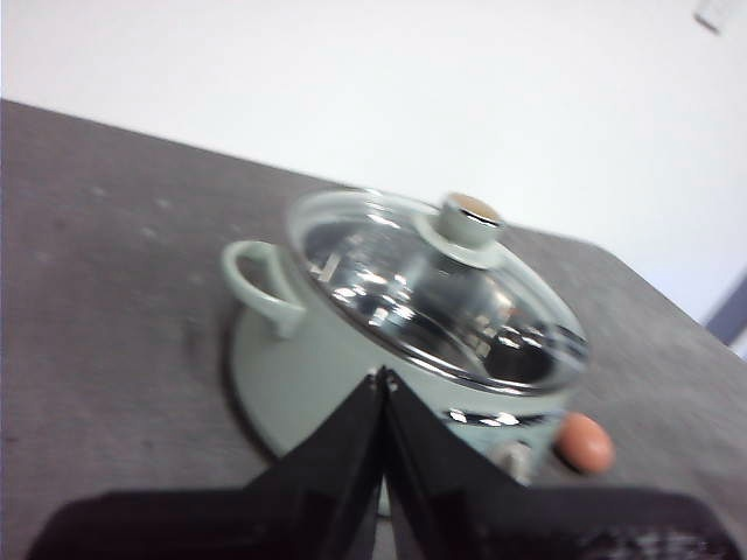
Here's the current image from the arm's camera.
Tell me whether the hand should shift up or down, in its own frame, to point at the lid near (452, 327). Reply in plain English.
In the gripper's own frame, pointing straight at the lid near (452, 327) requires the gripper to move down.
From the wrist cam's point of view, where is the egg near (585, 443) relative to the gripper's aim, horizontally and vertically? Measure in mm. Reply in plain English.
To aim the arm at the egg near (585, 443), jog it 185 mm to the right and 237 mm down.
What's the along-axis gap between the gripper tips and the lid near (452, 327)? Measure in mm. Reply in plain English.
The along-axis distance from the fingertips to the lid near (452, 327) works out to 320 mm.
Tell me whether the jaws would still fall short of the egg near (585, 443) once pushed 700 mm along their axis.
no
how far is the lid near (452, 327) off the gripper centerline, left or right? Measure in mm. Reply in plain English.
The arm's lateral step to align the jaws with the lid near (452, 327) is 64 mm to the right.
